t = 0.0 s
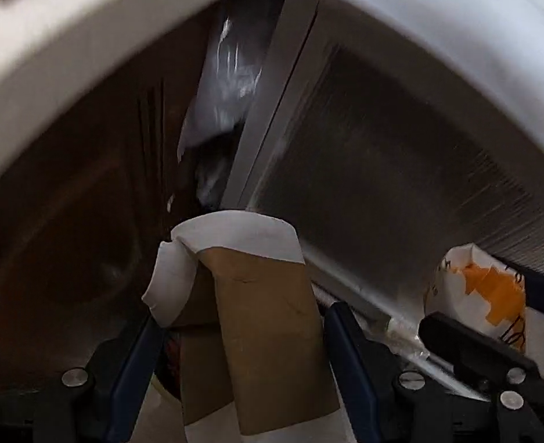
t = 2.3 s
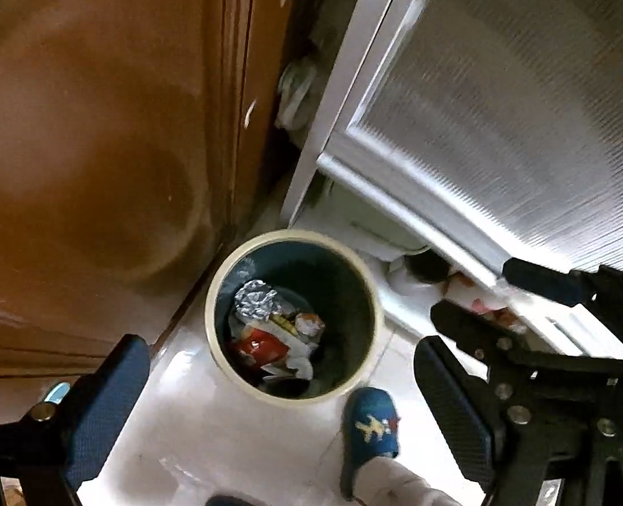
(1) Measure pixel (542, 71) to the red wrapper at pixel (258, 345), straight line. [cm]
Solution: 52.6
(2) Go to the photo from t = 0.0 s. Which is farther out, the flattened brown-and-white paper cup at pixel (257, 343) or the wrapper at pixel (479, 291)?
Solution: wrapper
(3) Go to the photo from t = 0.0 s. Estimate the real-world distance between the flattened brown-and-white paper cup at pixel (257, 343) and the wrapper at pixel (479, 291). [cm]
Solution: 9.6
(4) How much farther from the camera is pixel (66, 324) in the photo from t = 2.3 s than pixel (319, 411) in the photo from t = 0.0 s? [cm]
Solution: 10.1
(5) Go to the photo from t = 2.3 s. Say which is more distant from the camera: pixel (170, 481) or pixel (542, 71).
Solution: pixel (170, 481)
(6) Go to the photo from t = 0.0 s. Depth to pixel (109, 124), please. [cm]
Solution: 18.9
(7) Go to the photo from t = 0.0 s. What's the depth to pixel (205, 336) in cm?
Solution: 10.5
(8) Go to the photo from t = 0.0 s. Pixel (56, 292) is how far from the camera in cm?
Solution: 25.8
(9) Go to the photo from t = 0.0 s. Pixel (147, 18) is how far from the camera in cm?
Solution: 13.3
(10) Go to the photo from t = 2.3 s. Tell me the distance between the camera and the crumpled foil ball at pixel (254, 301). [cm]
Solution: 58.5
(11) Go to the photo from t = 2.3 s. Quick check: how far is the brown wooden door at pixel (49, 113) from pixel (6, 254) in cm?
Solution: 6.4
